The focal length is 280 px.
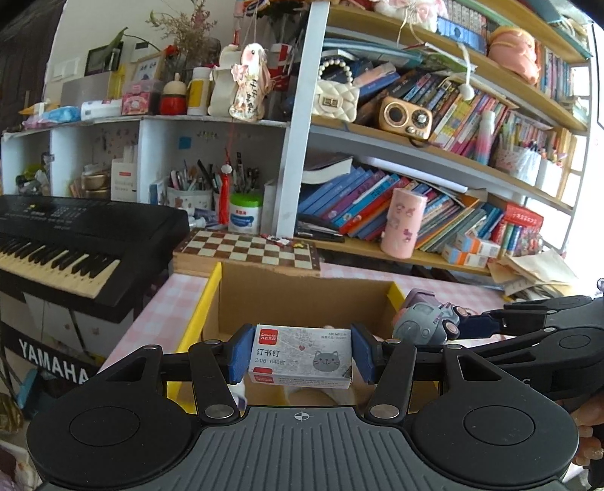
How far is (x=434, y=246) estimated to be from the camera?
75.4cm

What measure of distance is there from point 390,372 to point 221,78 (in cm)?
59.0

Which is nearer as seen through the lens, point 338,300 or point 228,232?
point 338,300

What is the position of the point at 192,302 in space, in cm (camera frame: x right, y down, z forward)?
(-18.6, 7.0, 44.4)

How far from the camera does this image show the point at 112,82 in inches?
26.27

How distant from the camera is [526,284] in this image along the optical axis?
0.592 metres

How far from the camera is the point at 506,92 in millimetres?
573

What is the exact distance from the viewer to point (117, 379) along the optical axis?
70 millimetres

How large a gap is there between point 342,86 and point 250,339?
1.937 ft

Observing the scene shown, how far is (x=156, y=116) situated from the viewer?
0.589 m

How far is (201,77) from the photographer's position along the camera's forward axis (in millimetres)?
536

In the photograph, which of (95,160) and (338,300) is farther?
(95,160)

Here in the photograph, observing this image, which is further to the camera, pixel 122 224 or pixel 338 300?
pixel 122 224

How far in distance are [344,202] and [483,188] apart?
50.8cm

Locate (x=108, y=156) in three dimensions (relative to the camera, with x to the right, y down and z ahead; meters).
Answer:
(-0.736, -0.392, 0.824)

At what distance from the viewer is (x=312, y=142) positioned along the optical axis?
0.818 metres

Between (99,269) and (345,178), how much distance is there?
0.601 meters

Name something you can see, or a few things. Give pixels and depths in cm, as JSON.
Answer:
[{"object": "open cardboard box", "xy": [302, 298], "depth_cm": 37.0}]
